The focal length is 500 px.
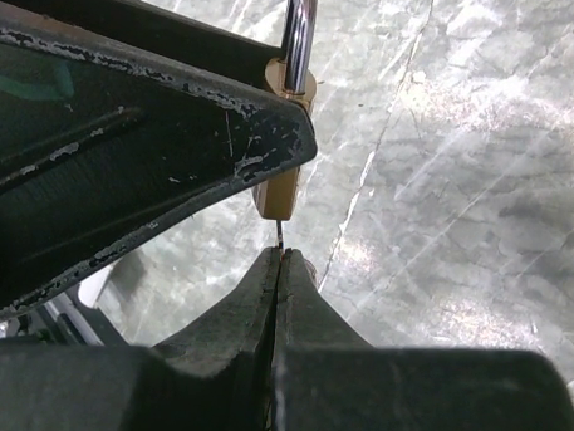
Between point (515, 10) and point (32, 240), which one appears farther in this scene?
point (515, 10)

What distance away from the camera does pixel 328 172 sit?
270mm

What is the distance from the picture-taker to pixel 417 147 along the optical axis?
23.4cm

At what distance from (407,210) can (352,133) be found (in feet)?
0.175

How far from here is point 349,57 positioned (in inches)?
10.45

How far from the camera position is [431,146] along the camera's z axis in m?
0.230

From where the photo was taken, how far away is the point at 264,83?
0.122 meters

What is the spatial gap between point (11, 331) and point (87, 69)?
49.0cm

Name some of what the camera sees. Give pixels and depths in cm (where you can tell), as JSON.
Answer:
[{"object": "key", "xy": [280, 235]}, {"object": "padlock", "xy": [289, 194], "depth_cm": 11.8}]

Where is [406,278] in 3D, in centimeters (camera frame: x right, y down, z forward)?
(5.7, 3.0, 23.4)

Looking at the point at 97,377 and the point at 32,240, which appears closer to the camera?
the point at 97,377

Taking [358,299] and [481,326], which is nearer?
[481,326]

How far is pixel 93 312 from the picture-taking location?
44.2cm

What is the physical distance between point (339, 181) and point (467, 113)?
0.075m

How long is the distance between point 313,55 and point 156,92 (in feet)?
0.671

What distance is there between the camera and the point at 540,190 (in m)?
0.196

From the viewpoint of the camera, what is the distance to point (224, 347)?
0.078 metres

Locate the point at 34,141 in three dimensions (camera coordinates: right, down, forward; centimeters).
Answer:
(-4.8, -1.4, 9.5)
